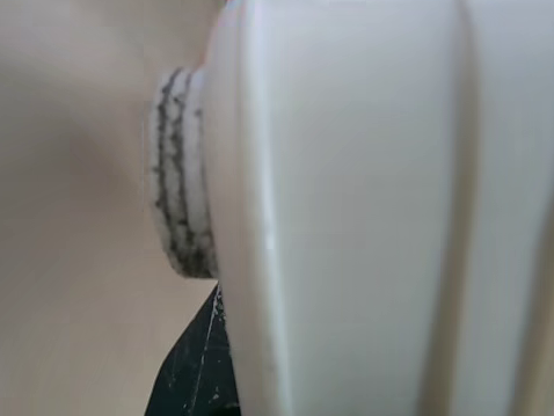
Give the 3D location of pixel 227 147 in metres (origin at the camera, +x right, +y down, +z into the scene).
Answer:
(-0.006, -0.007, 0.053)

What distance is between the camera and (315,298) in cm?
5.4

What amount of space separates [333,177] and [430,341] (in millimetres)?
24

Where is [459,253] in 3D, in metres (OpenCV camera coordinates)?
(0.021, 0.005, 0.052)

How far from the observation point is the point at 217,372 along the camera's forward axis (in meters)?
0.065

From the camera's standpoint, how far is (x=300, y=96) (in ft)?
0.168

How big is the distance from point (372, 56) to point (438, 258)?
24 mm

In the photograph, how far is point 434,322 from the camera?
0.055 metres

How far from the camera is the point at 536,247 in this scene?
52mm

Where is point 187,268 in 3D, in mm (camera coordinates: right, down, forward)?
(-12, 8, 60)

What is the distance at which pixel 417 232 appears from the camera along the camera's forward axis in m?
0.052

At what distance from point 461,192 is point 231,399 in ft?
0.131

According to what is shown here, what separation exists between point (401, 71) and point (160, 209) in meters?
0.034

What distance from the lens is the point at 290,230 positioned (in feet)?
0.173

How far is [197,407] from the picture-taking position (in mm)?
61

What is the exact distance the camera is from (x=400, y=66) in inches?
1.99
